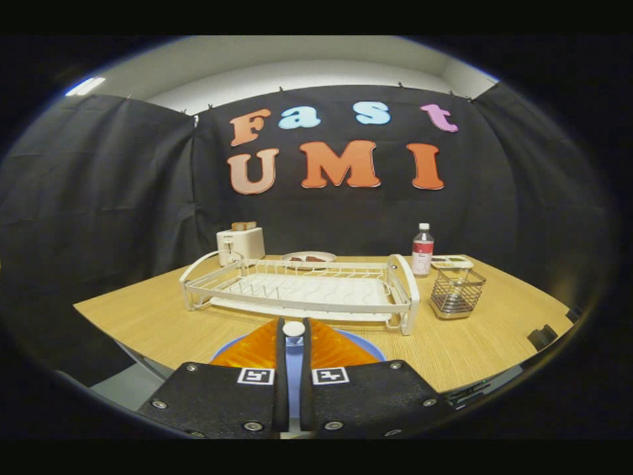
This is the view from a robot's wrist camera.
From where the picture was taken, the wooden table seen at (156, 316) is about 41 centimeters away.
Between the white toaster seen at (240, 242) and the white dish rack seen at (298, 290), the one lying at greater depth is the white toaster.
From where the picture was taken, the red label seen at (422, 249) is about 58 centimeters away.
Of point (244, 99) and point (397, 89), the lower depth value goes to point (397, 89).
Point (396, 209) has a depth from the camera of 86 centimeters.
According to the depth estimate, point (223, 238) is 77 centimeters from the camera.
